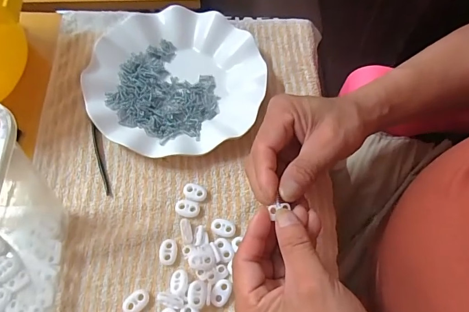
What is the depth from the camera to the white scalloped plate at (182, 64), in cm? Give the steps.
Edges: (80, 82), (267, 82)
Actual span parallel to the image plane ≈ 19.9 cm
Span in pixels = 267 − 80 = 187 px
Focal length ≈ 360 px
Distance = focal length × actual span ÷ span in pixels = 360 × 19.9 ÷ 187 = 38.3 cm
